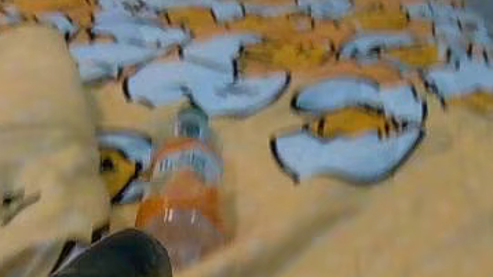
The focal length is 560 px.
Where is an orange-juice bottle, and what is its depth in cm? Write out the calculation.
Location: (181, 208)
Endpoints: (147, 189), (220, 185)
Span in the image = sqrt((220 - 147)^2 + (189 - 185)^2) = 73 px
Actual span: about 4.8 cm
Depth = focal length * actual span / span in the image = 560 * 4.8 / 73 = 36.8 cm
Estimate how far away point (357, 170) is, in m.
0.454
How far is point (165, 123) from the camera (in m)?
0.499
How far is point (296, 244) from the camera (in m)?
0.367
